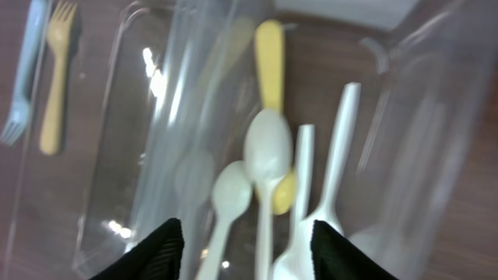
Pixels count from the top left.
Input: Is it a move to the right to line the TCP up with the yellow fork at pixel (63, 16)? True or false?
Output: false
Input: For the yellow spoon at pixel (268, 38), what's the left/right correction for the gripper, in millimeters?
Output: Approximately 17mm to the right.
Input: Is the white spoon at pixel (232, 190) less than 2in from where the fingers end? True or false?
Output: false
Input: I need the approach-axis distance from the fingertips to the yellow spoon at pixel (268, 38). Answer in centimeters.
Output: The yellow spoon at pixel (268, 38): 14.9cm.
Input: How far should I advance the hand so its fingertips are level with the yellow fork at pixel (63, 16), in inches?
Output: Roughly 8.3in ahead of the tips.
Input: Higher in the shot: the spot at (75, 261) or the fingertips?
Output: The fingertips are higher in the shot.
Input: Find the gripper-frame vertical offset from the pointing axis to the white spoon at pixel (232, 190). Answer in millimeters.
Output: Shift 63mm down.
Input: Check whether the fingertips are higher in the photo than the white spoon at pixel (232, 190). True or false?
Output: False.
